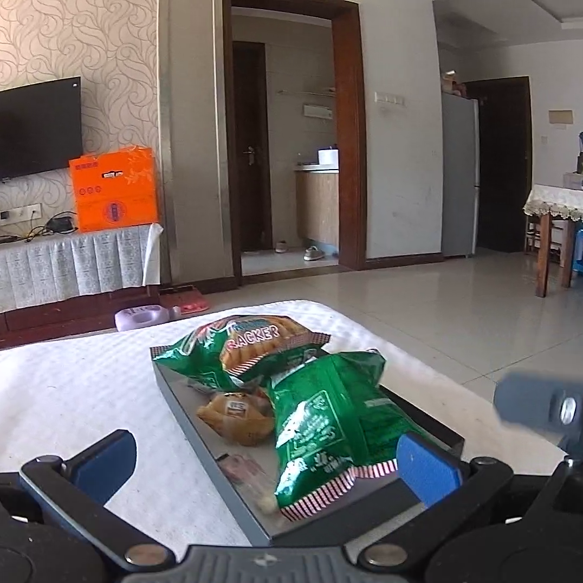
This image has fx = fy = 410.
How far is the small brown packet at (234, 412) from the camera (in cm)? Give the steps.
Real size: about 4.7 cm
Edge pixels: (232, 392), (239, 444)
Size in the image = sqrt((239 - 232)^2 + (444 - 392)^2) = 52 px
Depth = focal length * real size / size in the image = 410 * 4.7 / 52 = 37.1 cm
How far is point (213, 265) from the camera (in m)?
2.46
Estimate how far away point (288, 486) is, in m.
0.25
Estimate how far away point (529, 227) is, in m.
3.56
